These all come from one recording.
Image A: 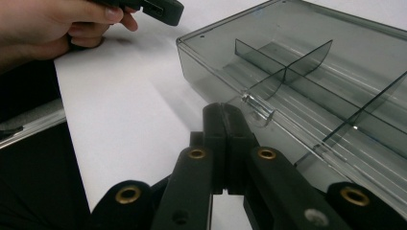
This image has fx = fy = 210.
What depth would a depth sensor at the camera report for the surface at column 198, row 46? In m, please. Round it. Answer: Maybe 0.17 m.
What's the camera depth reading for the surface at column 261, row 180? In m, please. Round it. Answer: Maybe 0.06 m.
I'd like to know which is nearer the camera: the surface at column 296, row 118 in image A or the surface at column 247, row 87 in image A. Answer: The surface at column 296, row 118 in image A is closer to the camera.
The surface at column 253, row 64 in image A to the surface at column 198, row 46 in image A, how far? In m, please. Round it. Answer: Approximately 0.06 m.
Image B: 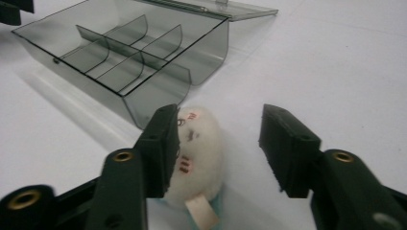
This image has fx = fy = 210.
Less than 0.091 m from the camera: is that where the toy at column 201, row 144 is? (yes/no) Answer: no
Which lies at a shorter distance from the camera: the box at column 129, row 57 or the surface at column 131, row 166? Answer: The surface at column 131, row 166 is closest.
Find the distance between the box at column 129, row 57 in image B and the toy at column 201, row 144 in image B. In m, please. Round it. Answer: Roughly 0.15 m.
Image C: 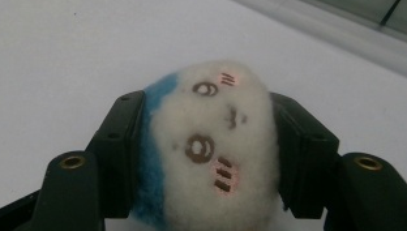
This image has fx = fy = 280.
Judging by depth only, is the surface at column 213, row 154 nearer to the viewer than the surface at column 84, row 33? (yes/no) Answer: yes
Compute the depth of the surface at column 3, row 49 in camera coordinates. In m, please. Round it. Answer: It's roughly 0.16 m from the lens.
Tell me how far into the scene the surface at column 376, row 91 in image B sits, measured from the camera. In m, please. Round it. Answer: 0.18 m, roughly.
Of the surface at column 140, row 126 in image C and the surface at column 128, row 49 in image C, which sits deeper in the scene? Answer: It's the surface at column 128, row 49 in image C.
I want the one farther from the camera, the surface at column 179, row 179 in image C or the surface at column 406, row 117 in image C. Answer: The surface at column 406, row 117 in image C is the farther one.
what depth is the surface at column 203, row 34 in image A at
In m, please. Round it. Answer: Estimated at 0.17 m.
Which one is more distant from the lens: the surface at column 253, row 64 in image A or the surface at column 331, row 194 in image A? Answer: I'd go with the surface at column 253, row 64 in image A.
